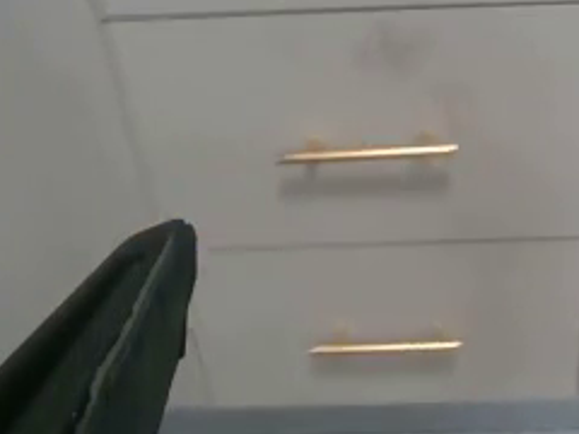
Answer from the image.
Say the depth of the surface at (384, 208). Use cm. 74.2 centimetres.
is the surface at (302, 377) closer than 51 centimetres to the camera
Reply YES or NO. NO.
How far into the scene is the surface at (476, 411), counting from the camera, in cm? 89.4 centimetres.
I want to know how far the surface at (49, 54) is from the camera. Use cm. 69.3 centimetres.
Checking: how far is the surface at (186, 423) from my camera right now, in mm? 980 millimetres.
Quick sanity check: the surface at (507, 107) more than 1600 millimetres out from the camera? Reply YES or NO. NO.
